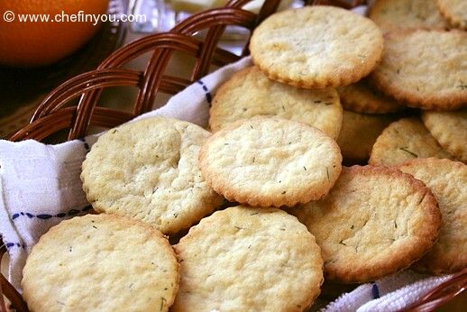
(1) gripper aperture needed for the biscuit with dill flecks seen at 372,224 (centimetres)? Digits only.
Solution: 5.3
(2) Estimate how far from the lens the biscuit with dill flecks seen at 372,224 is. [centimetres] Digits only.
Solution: 41.6
